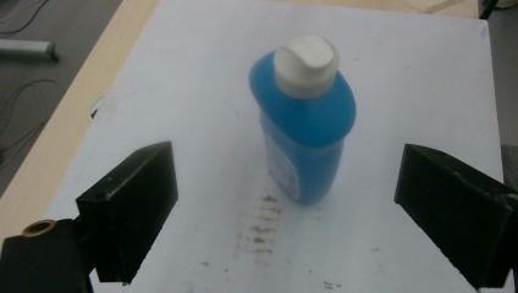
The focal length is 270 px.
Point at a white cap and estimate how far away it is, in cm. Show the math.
Position in the image: (307, 59)
Endpoints: (274, 66), (337, 66)
Apparent span = 337 - 274 = 63 px
True span: about 3.1 cm
Depth = focal length * true span / apparent span = 270 * 3.1 / 63 = 13.3 cm
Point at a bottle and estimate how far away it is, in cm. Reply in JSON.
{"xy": [299, 87], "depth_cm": 13.0}
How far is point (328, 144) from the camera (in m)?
0.151
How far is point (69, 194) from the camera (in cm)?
32.6
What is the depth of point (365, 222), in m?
0.276
